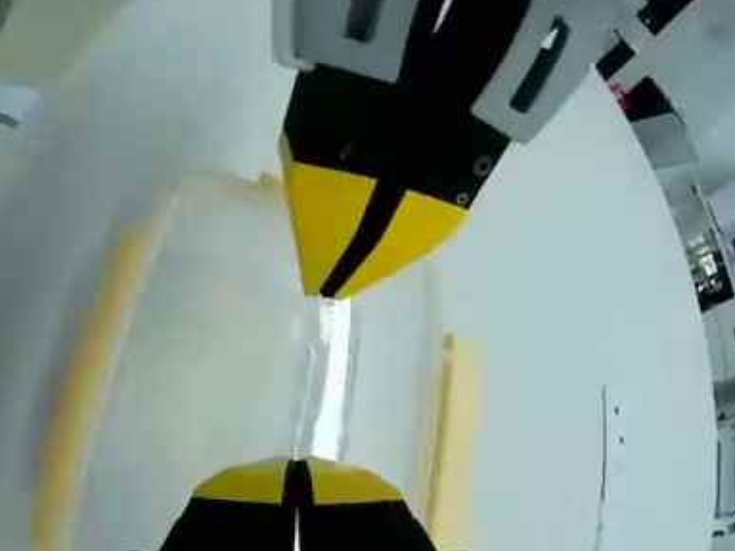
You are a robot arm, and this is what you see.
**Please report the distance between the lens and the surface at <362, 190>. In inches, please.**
about 3.8 inches

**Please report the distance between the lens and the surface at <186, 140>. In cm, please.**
about 23.5 centimetres

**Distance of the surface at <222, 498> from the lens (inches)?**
about 3.1 inches

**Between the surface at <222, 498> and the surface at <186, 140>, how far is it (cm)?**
about 22.7 centimetres

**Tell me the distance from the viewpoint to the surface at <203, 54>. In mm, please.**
about 277 millimetres

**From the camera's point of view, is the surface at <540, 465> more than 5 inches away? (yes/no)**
yes

